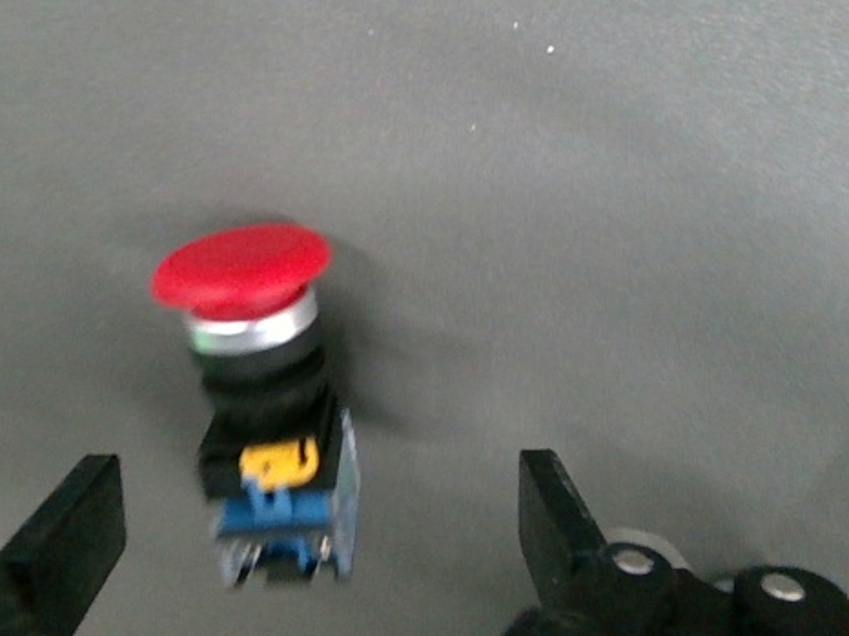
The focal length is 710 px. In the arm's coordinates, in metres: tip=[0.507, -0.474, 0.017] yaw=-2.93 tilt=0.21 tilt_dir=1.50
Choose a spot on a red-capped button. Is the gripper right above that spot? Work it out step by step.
Red-capped button: pixel (259, 400)
Going straight down, the gripper lands at: (323, 500)
Offset right in the picture ≈ -0.012 m
Offset up in the picture ≈ 0.030 m
Picture right, in the arm's axes = (cos(yaw), sin(yaw)) = (cos(-2.93), sin(-2.93)) = (-0.978, -0.210)
Picture up, in the arm's axes = (-sin(yaw), cos(yaw)) = (0.210, -0.978)
Move = offset right · picture right + offset up · picture up = -0.012 · (-0.978, -0.210) + 0.030 · (0.210, -0.978) = (0.018, -0.027) m
New position = tip + move = (0.507, -0.474) + (0.018, -0.027) = (0.525, -0.501) m
Distance to move = √(0.018² + (-0.027)²) = 0.032 m
Lined up (within 0.02 m)? 0.032 ≥ 0.02, so no
